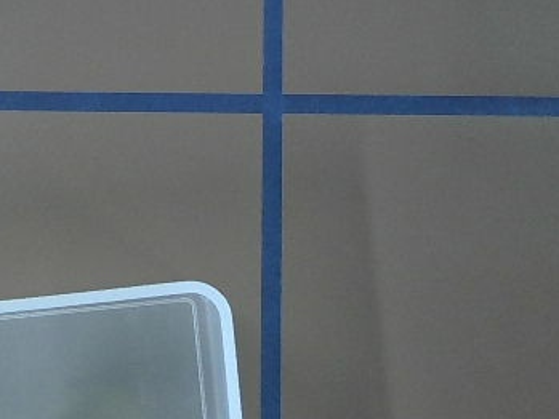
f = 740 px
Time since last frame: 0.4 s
<question>Order the box seen at (223, 333) and the point at (260, 195) by distance to the camera: which is closest?</question>
<answer>The box seen at (223, 333)</answer>
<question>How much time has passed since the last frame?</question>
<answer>0.4 s</answer>
<question>please estimate depth for the point at (148, 154)
Measure in cm.</question>
<answer>36.8 cm</answer>
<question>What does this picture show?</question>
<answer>A grey-brown surface crossed by two strips of blue tape, with the corner of a pale-rimmed translucent container at the lower left.</answer>
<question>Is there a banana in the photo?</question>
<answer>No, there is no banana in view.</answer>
<question>How much is the distance from the box seen at (223, 333) to the point at (122, 199)? Measure in cm.</question>
<answer>12.3 cm</answer>
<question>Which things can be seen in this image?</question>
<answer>Blue tape, a translucent container, a grey-brown surface</answer>
